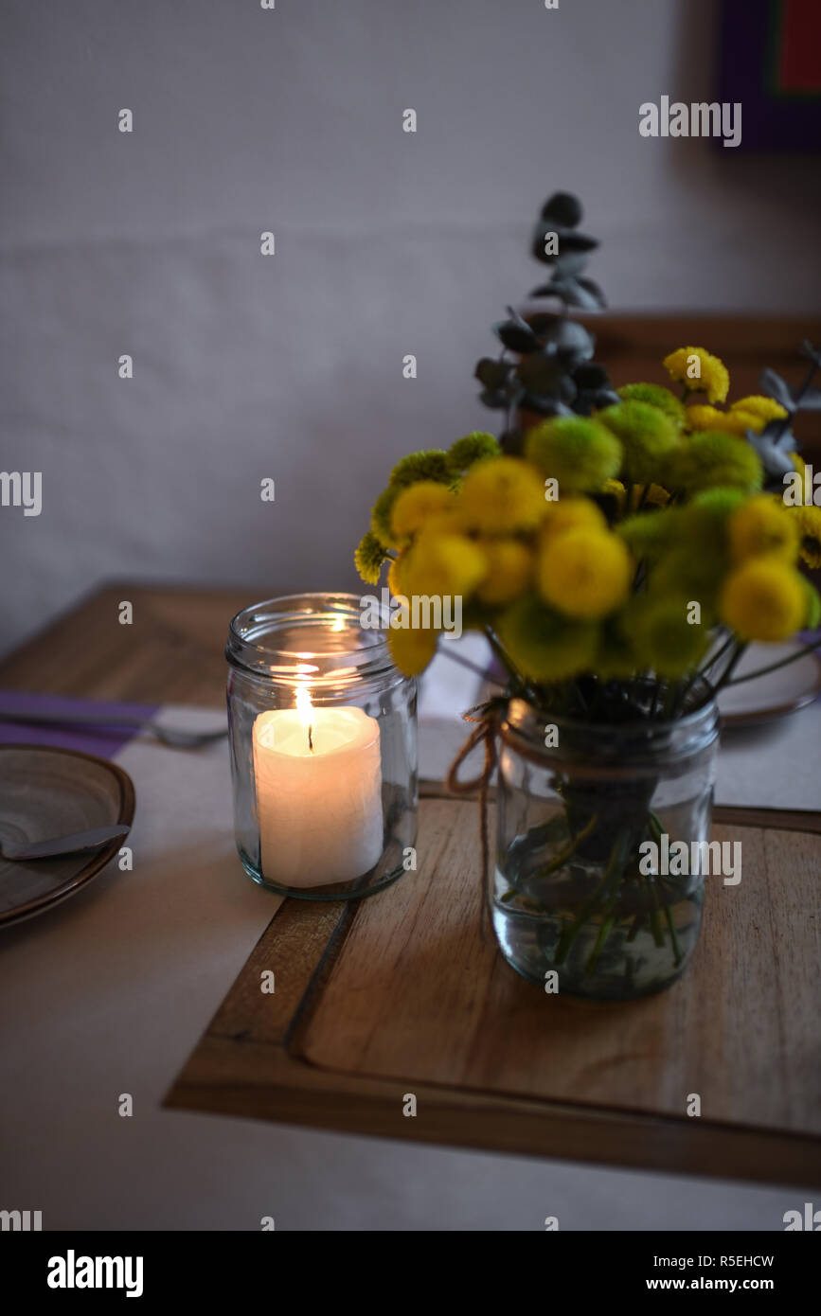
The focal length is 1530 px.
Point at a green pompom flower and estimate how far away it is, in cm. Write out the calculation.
Position in the image: (546, 641)
Edges: (499, 620), (592, 661)
Apparent size = √((592 − 499)² + (661 − 620)²) = 102 px
Real size ≈ 3.7 cm
Depth = focal length × real size / apparent size = 1530 × 3.7 / 102 = 55.5 cm
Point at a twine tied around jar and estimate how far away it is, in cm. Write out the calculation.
Position in the image: (480, 782)
Edges: (480, 705), (480, 937)
Apparent size = 937 − 705 = 232 px
Real size ≈ 10.0 cm
Depth = focal length × real size / apparent size = 1530 × 10.0 / 232 = 65.9 cm
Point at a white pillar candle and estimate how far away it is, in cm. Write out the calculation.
Position in the image: (317, 793)
Edges: (307, 691), (320, 886)
Apparent size = √((320 − 307)² + (886 − 691)²) = 195 px
Real size ≈ 9.0 cm
Depth = focal length × real size / apparent size = 1530 × 9.0 / 195 = 70.6 cm
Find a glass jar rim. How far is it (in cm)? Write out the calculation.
Position in the image: (615, 733)
Edges: (502, 733), (717, 728)
Apparent size = √((717 − 502)² + (733 − 728)²) = 215 px
Real size ≈ 8.5 cm
Depth = focal length × real size / apparent size = 1530 × 8.5 / 215 = 60.5 cm
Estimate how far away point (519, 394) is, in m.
0.569
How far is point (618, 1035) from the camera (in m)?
0.627
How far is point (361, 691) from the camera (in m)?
0.714
